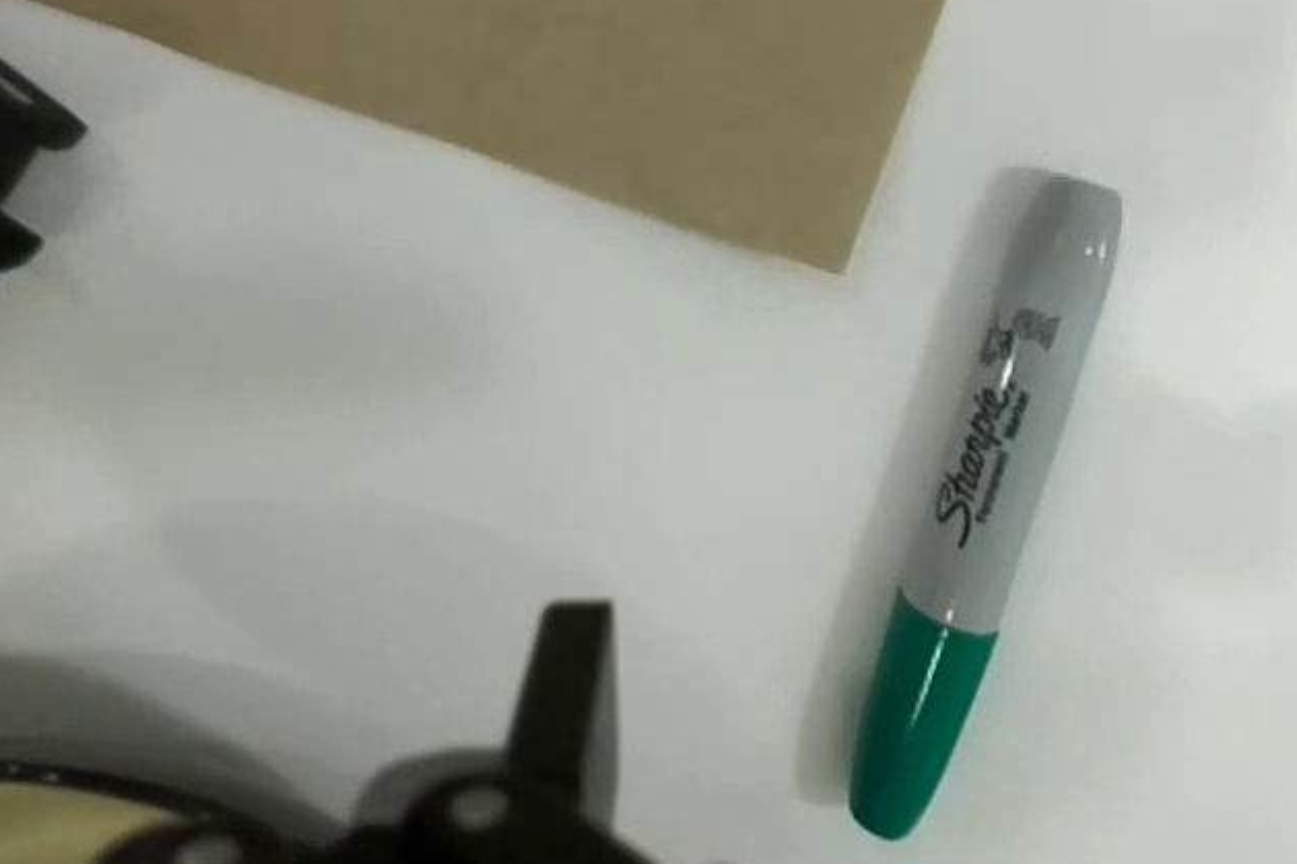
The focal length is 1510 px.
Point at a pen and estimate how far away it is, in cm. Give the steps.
Location: (1056, 277)
Edges: (874, 832), (1080, 181)
Size in pixels = sqrt((1080 - 874)^2 + (832 - 181)^2) = 683 px
Actual size: about 13.1 cm
Distance = focal length * actual size / size in pixels = 1510 * 13.1 / 683 = 29.0 cm
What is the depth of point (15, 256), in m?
0.262
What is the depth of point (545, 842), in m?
0.111
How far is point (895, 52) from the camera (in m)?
0.267
